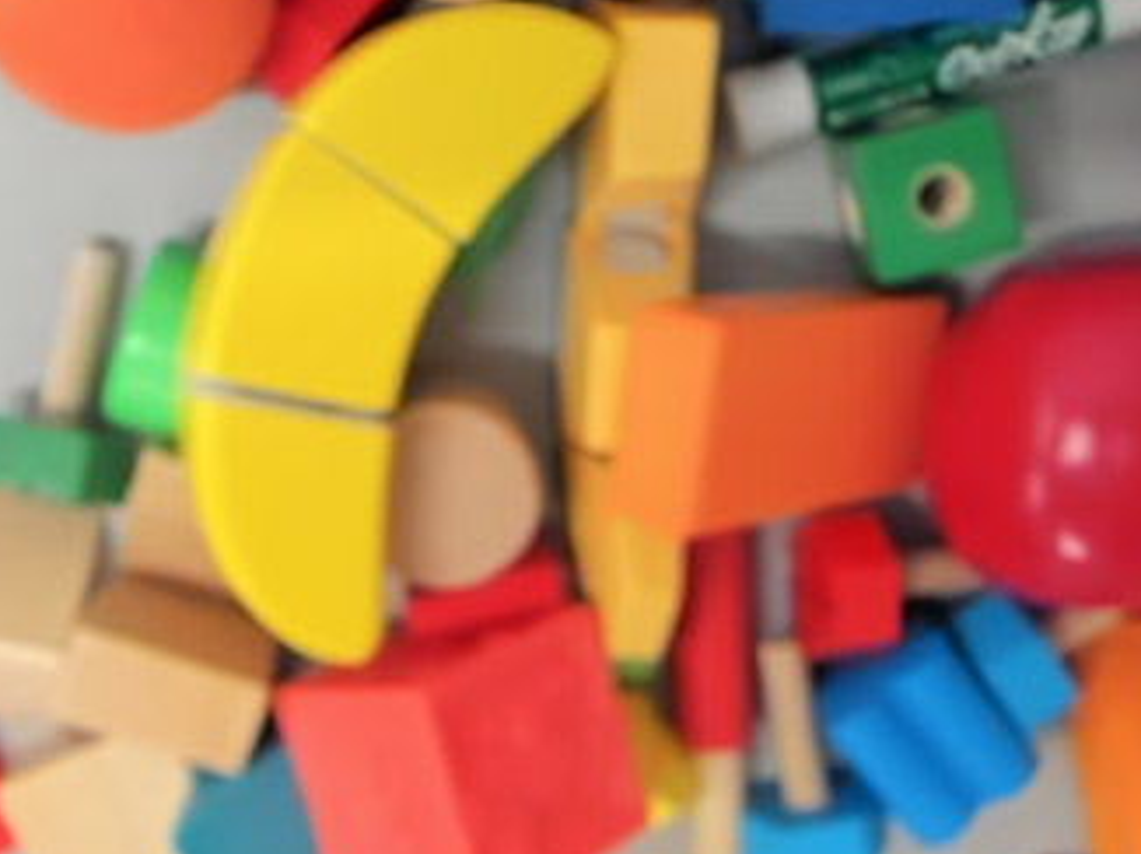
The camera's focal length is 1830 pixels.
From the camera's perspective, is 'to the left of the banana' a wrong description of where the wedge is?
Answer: Yes
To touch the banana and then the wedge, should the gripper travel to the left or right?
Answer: Right
